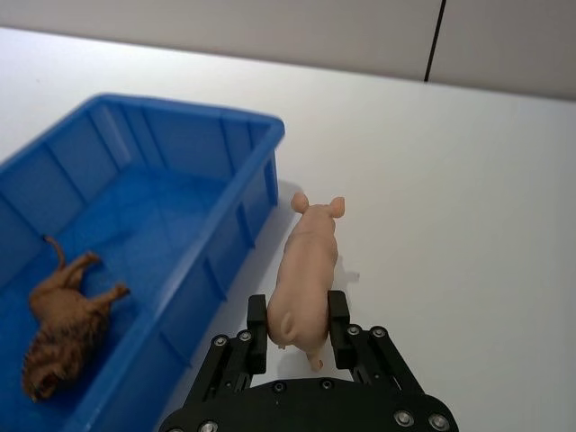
<question>Which is closer: the point at (234, 143), the point at (490, 280)?</question>
<answer>point at (490, 280)</answer>
<question>I'd like the distance from the camera to the point at (222, 184). In m, please.</question>
<answer>0.321</answer>
<question>Say which is more distant from the camera: the point at (289, 328) or the point at (382, 159).</question>
<answer>point at (382, 159)</answer>
<question>From the camera, how far is the point at (271, 214), in m?</question>
<answer>0.295</answer>
<question>Guess how far the point at (374, 217) is from the lens. In m, please.</question>
<answer>0.289</answer>
